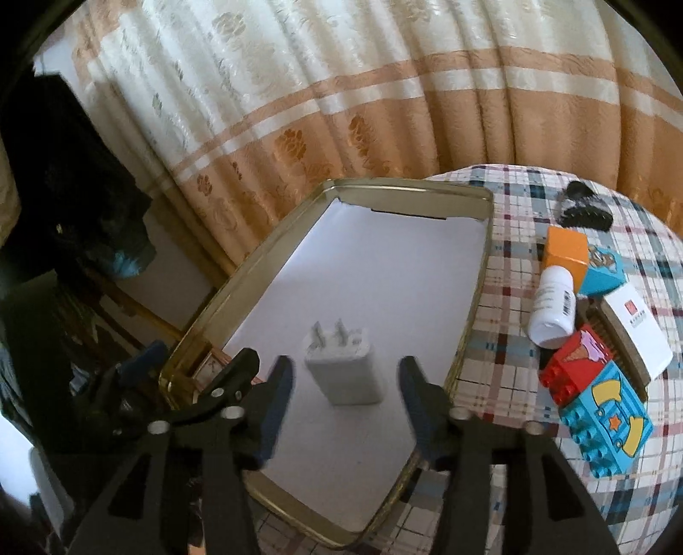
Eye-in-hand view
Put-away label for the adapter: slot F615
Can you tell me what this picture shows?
An open black gripper reaches over a tray holding a white plug adapter, with colourful toy blocks, a white bottle and a small box beside it on a checked cloth in front of a curtain.

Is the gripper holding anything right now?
No, its black jaws are open and not gripping anything.

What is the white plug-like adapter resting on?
It is in the shallow tray with a white bottom.

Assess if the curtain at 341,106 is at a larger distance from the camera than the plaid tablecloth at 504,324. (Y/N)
Y

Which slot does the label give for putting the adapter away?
Slot F615

